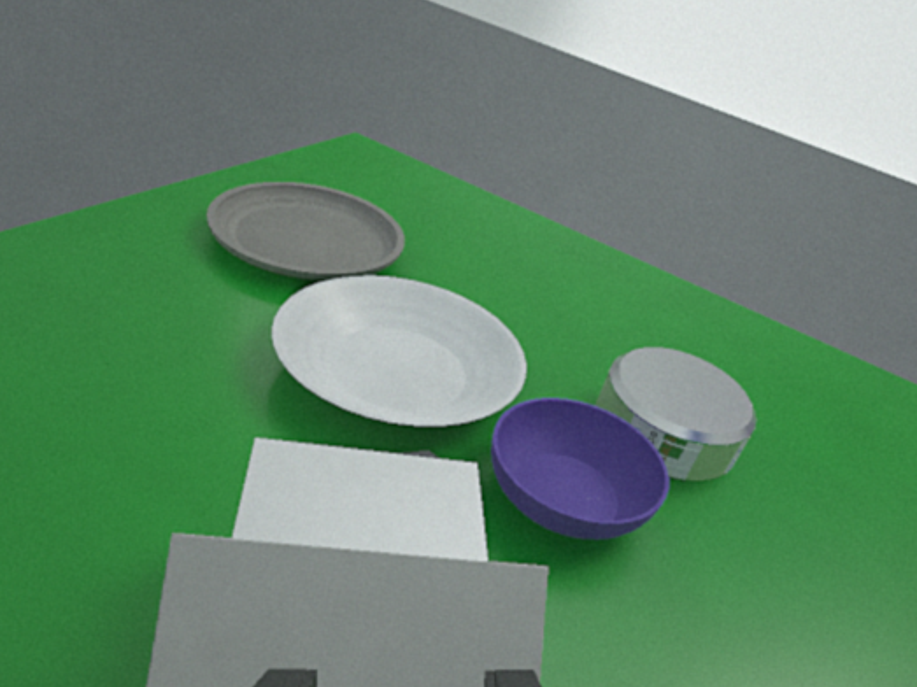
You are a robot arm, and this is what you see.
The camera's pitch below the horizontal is 33°.
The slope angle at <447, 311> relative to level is 33°.
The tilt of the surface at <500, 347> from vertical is 57°.
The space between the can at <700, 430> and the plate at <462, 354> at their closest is 5 cm.
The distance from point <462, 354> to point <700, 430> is 14 cm.
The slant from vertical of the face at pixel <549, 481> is 90°.
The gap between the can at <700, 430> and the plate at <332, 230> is 17 cm.
